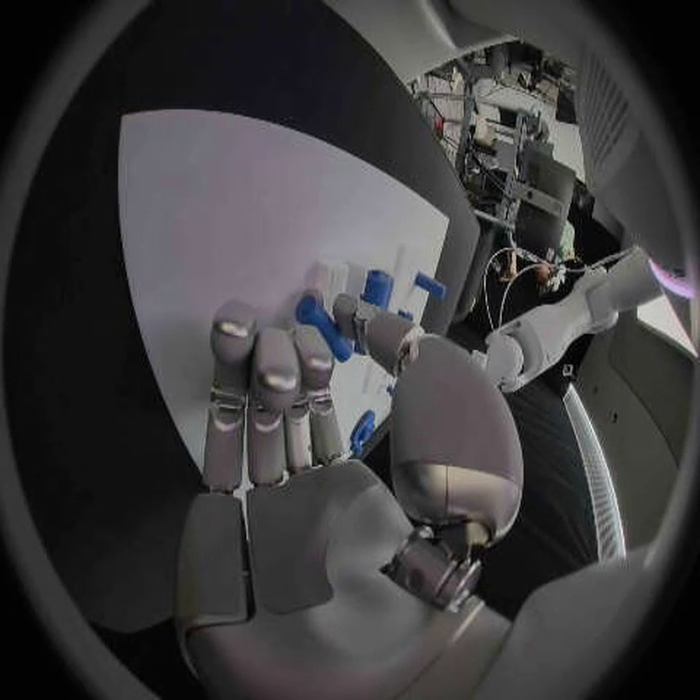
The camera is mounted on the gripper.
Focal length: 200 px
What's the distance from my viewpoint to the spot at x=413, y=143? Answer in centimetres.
I'd estimate 15.3 cm.
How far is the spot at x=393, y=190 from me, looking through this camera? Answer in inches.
The depth is 6.3 in.
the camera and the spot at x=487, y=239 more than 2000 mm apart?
no
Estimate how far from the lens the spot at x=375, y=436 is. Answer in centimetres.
It's roughly 49.5 cm from the lens.
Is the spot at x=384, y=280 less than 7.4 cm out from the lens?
no
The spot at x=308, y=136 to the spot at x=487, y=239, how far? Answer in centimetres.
approx 145.4 cm
